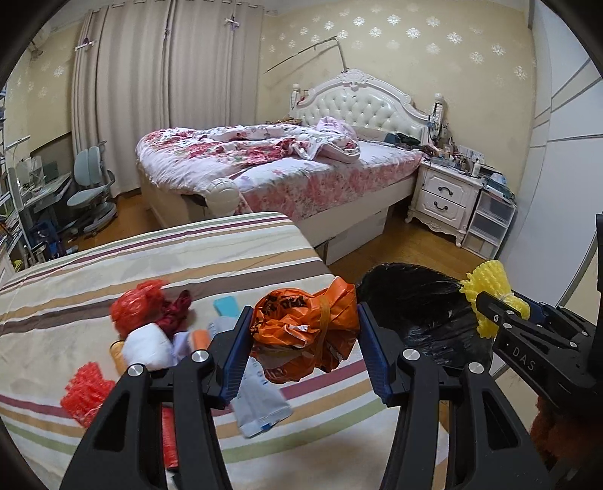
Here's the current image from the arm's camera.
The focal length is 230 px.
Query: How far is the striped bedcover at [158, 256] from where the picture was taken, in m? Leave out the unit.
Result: 0.294
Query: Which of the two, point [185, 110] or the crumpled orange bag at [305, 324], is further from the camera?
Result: point [185, 110]
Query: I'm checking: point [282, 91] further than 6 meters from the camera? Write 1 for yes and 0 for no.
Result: 0
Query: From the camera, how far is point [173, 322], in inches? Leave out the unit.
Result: 7.3
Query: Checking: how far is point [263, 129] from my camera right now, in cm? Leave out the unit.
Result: 111.0
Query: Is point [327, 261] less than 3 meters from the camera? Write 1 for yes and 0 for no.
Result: 1
